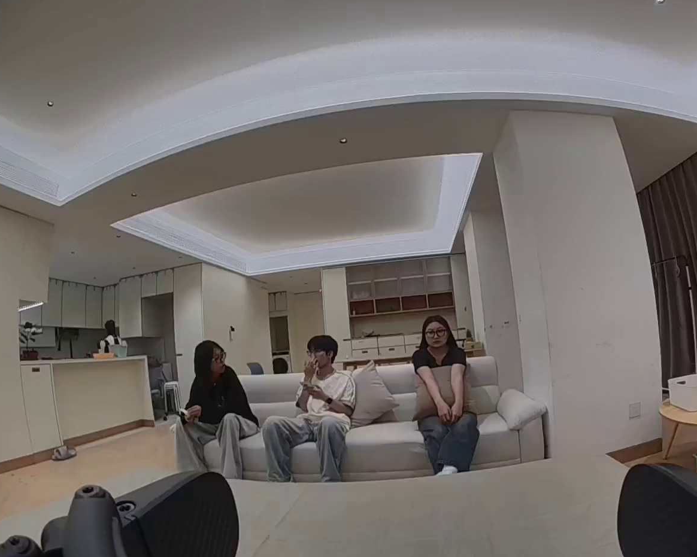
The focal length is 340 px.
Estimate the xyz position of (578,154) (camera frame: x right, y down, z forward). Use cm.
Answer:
(142.0, -84.7, 175.8)

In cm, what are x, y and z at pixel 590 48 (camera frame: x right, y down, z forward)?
(146.9, -160.5, 153.4)

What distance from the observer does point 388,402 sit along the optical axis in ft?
7.635

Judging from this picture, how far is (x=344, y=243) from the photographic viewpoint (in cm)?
602.3

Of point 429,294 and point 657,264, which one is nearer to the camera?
point 657,264

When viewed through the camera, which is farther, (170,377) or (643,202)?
(170,377)

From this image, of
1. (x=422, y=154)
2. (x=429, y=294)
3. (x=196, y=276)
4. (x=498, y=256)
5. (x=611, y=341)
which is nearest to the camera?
(x=611, y=341)

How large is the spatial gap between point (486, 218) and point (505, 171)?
5.645 feet

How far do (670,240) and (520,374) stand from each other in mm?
2344

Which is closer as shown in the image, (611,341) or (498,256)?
(611,341)

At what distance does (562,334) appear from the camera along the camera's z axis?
1.626 m

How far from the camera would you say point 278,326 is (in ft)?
25.100

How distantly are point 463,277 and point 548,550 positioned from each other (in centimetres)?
554.0

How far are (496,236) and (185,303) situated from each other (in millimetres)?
4706

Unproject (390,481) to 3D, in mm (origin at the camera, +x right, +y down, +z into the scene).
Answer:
(120, 709, 1049)

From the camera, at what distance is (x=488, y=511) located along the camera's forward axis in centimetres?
70.5

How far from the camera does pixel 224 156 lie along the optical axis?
239.5 centimetres

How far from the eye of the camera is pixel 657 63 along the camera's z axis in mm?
1414

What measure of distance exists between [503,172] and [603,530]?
2.322m

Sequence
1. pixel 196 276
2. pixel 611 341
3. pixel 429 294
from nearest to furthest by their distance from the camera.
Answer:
pixel 611 341
pixel 196 276
pixel 429 294

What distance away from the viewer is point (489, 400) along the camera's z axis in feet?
7.352

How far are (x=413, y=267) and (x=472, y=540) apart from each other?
551.6cm

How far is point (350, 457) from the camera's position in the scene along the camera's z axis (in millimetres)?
1877
